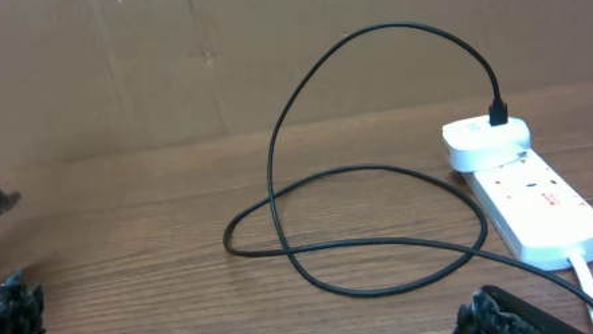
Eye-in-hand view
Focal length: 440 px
In camera coordinates, point (89, 205) has a depth of 537 mm.
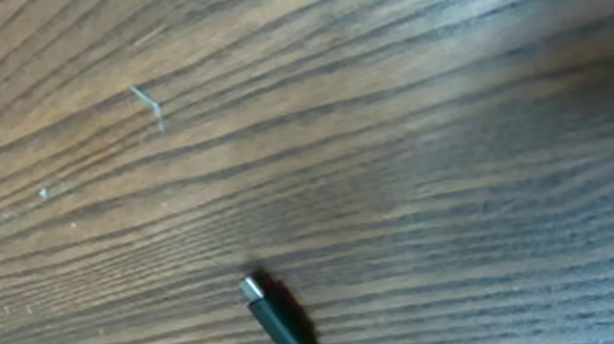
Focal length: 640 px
In camera coordinates, point (4, 335) has a depth of 245 mm.
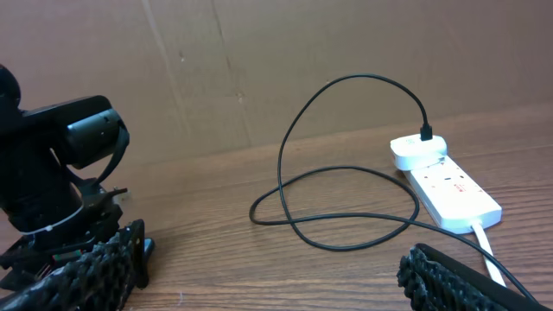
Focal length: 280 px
In camera coordinates, point (299, 279) has a depth of 302 mm.
